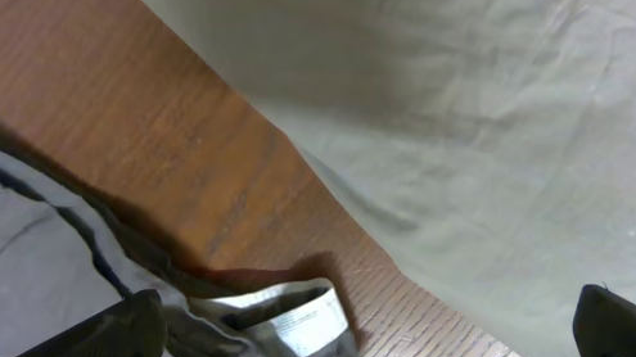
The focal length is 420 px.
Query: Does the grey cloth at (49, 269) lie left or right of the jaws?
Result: left
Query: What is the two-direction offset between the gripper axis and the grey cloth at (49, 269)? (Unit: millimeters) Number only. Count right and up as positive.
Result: (-184, -80)
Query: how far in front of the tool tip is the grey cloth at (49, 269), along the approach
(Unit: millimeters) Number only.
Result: 120
